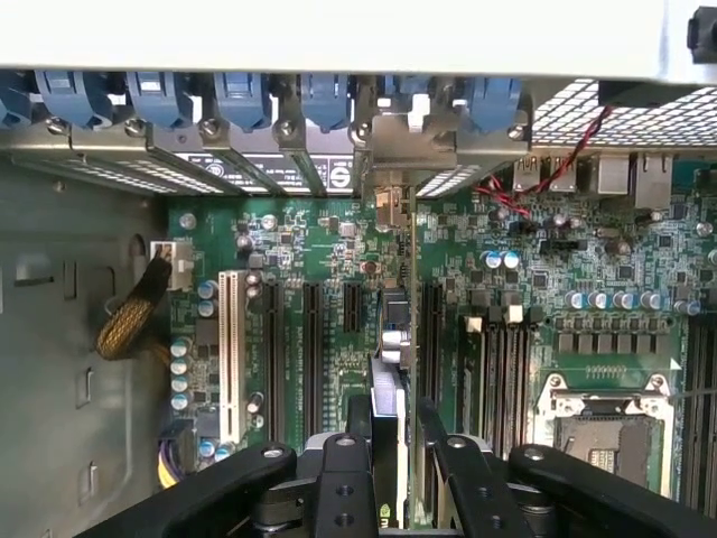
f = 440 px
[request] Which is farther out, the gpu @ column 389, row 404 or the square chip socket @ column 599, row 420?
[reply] the square chip socket
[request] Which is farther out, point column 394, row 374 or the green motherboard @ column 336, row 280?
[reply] the green motherboard @ column 336, row 280
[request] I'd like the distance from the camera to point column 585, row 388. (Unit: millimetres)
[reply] 234 millimetres
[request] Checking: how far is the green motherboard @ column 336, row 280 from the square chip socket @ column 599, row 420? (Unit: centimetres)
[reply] 15.9 centimetres
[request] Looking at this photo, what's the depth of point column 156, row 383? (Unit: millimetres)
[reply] 224 millimetres
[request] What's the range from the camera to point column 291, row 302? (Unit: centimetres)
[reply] 23.0 centimetres
